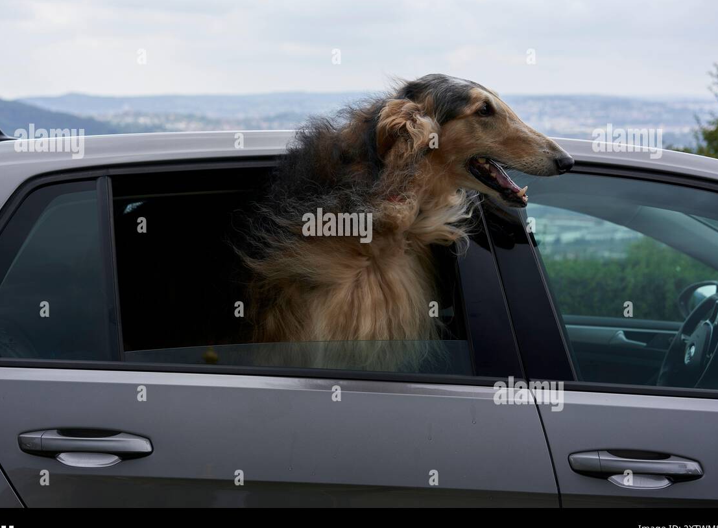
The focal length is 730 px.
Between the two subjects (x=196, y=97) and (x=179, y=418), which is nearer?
(x=179, y=418)

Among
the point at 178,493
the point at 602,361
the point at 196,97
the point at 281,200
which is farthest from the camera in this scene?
the point at 196,97

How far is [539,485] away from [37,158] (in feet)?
5.93

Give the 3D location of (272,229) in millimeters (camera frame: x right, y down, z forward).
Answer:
(-309, -122, 2604)

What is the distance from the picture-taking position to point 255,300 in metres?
2.62

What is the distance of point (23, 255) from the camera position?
222 centimetres

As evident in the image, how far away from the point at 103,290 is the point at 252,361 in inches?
20.2

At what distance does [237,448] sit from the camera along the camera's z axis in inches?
80.9

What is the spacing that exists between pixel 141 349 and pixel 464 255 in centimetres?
109

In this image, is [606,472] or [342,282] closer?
[606,472]

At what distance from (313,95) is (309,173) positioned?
4.19 metres

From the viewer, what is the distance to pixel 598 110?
24.0ft

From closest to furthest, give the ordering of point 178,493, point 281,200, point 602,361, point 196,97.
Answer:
point 178,493, point 281,200, point 602,361, point 196,97

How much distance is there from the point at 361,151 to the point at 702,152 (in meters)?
8.48

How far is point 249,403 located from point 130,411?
33 centimetres

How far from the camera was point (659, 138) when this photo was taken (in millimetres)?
2906

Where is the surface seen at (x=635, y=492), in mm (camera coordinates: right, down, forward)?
(786, 652, 2123)

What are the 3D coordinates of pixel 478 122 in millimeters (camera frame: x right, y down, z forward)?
(460, -546, 2830)

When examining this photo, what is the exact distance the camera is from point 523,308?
230 cm

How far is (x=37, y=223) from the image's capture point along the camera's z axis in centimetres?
223

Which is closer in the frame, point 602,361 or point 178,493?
point 178,493

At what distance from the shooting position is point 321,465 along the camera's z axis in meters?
2.06

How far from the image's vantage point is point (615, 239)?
6.75 meters
